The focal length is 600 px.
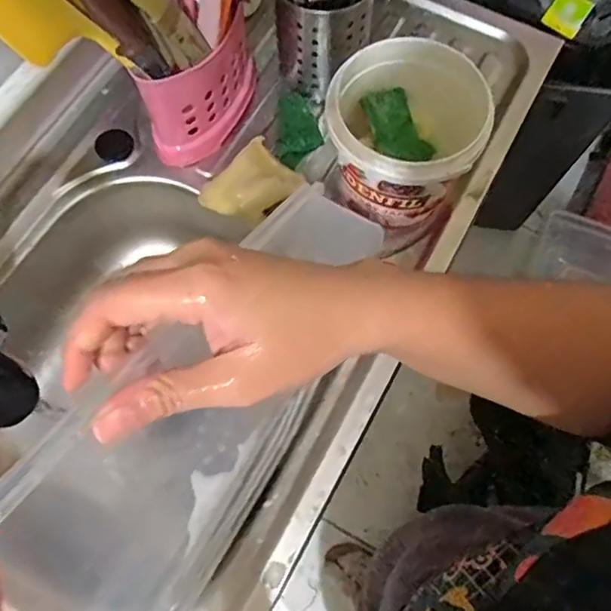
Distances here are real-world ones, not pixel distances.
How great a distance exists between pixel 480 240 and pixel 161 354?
1297mm

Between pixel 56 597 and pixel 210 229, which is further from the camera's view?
pixel 210 229

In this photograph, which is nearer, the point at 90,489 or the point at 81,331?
the point at 81,331

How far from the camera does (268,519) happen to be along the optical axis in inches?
19.17

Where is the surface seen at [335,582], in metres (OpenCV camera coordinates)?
(0.055, 0.516, 1.115)

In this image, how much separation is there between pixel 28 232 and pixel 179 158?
6.37 inches

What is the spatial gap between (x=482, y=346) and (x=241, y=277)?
0.407ft

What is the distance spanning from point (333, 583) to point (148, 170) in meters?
0.854

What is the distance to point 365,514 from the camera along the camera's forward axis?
3.867 ft

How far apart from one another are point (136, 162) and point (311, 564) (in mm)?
856

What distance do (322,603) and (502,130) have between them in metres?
0.909

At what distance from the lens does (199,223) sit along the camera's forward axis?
70.4cm

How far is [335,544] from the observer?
1.153m

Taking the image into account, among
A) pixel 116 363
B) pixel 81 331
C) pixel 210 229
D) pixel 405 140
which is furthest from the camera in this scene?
pixel 210 229

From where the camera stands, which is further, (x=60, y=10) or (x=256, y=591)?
(x=256, y=591)

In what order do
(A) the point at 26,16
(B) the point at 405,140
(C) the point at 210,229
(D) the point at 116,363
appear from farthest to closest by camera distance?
(C) the point at 210,229 → (B) the point at 405,140 → (A) the point at 26,16 → (D) the point at 116,363

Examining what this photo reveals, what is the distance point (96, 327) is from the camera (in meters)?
0.235

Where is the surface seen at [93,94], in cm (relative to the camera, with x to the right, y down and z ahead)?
(-21.0, -20.9, 59.5)

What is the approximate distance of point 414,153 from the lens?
550 mm

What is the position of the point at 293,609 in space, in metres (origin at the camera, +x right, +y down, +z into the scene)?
(-0.023, 0.569, 1.120)

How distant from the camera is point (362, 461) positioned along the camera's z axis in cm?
120.5

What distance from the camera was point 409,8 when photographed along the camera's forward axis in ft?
2.189

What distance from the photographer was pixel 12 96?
494mm
